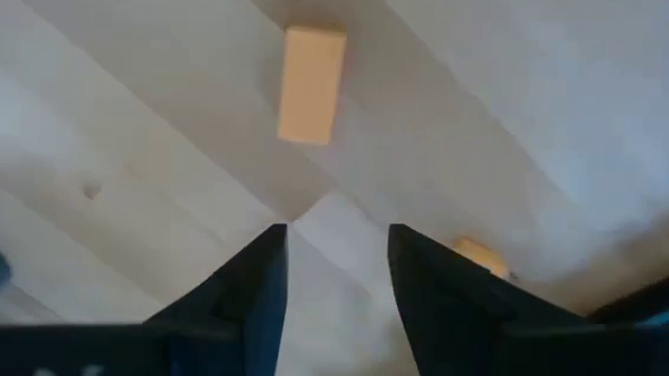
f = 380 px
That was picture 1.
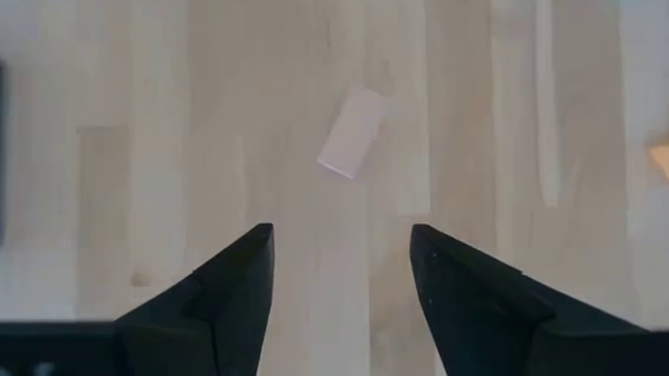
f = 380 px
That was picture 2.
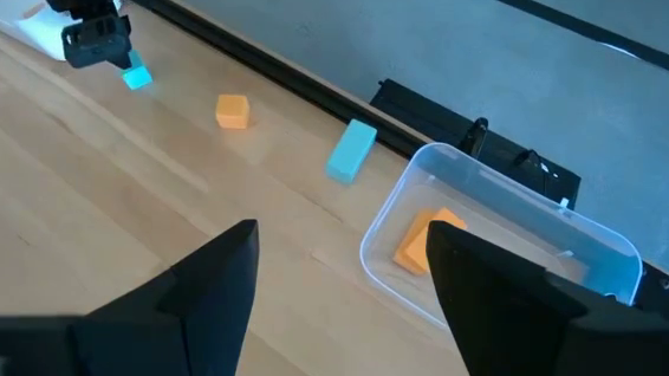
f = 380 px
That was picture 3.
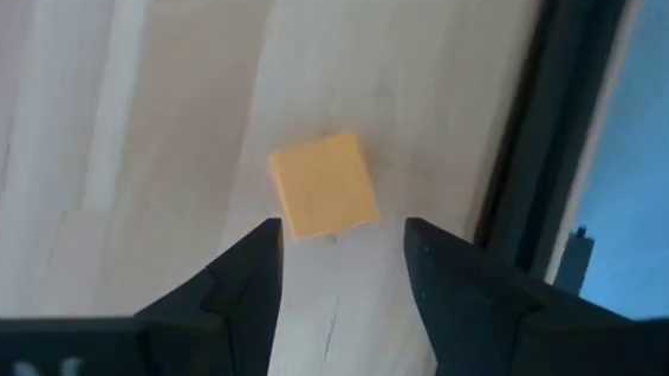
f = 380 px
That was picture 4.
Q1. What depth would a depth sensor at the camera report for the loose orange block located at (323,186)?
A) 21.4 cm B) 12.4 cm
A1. B

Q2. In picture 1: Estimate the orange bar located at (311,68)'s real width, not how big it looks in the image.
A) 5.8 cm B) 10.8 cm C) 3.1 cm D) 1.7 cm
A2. C

